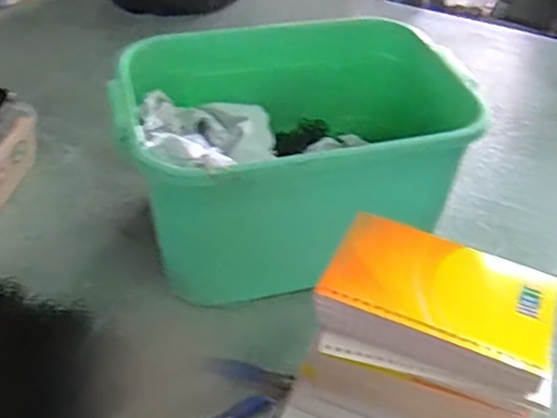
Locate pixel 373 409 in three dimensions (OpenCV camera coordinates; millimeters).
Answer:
(64, 133, 435)

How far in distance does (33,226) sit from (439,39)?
0.792m

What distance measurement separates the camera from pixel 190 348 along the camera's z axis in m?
0.606

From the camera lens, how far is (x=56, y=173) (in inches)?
31.55

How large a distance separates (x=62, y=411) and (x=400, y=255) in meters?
0.324

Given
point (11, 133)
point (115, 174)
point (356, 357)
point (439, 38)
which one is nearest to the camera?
point (356, 357)

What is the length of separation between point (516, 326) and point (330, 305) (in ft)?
0.343

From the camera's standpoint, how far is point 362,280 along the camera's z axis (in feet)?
1.252

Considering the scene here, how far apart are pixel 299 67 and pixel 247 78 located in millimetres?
66

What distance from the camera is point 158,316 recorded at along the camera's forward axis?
632mm

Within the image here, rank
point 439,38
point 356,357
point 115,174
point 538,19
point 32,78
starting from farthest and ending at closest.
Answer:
point 538,19 > point 439,38 > point 32,78 > point 115,174 > point 356,357

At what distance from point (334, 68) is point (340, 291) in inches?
18.81

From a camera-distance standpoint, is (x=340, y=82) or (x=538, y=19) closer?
(x=340, y=82)

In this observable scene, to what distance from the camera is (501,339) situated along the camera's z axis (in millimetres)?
354

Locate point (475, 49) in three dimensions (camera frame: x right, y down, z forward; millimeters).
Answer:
(352, -284, 1142)

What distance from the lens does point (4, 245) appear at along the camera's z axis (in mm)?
689

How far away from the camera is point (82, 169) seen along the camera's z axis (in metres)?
0.813

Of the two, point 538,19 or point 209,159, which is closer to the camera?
point 209,159

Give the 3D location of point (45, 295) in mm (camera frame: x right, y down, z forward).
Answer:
(-221, 81, 623)

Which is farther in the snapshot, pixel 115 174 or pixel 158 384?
pixel 115 174

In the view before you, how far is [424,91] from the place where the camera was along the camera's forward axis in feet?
2.232

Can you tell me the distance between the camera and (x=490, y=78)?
1.092 metres

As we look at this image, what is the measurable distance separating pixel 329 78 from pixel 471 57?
1.412ft
